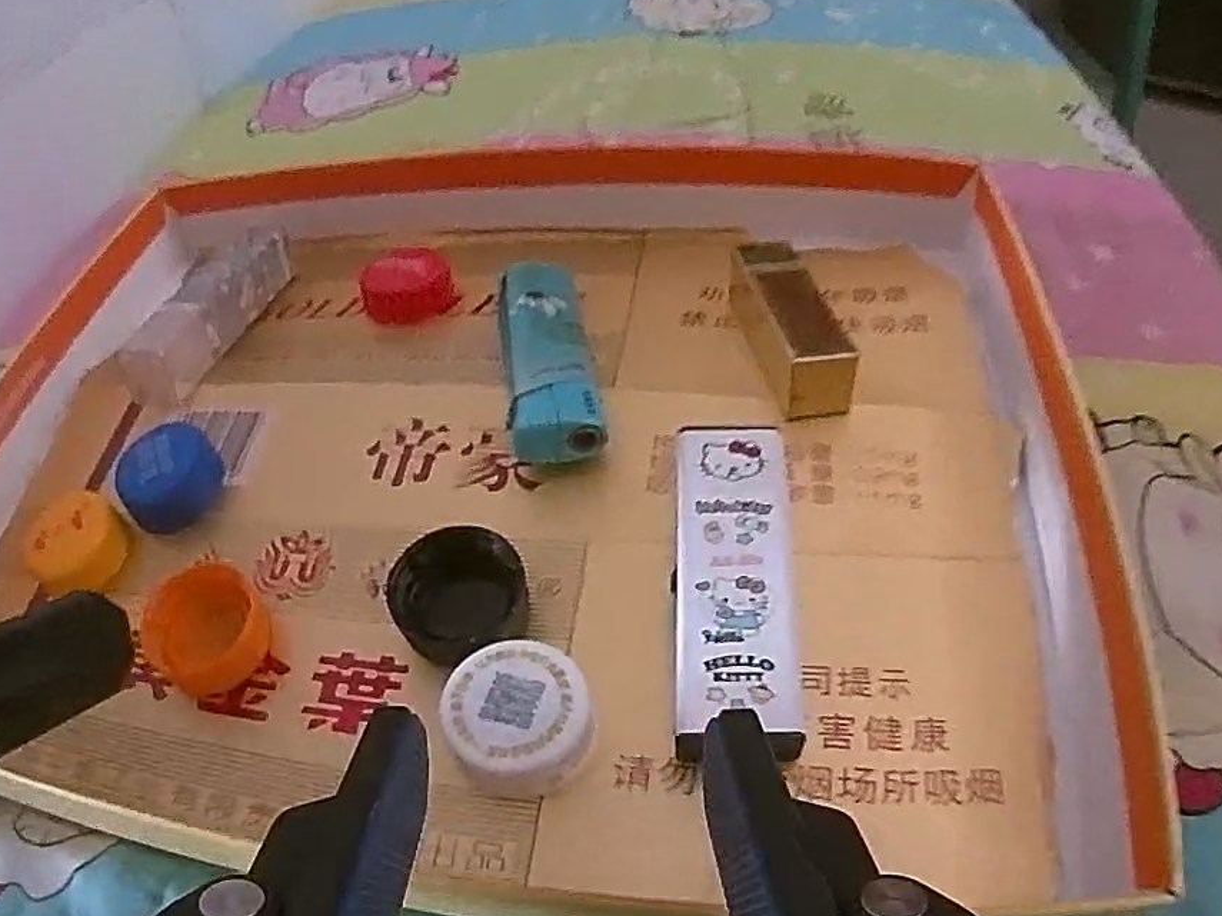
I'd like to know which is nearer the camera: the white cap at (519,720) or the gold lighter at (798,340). The white cap.
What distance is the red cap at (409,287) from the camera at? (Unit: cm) 26.5 cm.
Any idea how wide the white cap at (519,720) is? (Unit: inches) 1.2 in.
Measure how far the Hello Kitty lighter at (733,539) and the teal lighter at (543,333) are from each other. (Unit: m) 0.083 m.
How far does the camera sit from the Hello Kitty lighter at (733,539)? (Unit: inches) 7.3 in.
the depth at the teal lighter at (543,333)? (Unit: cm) 23.4 cm.
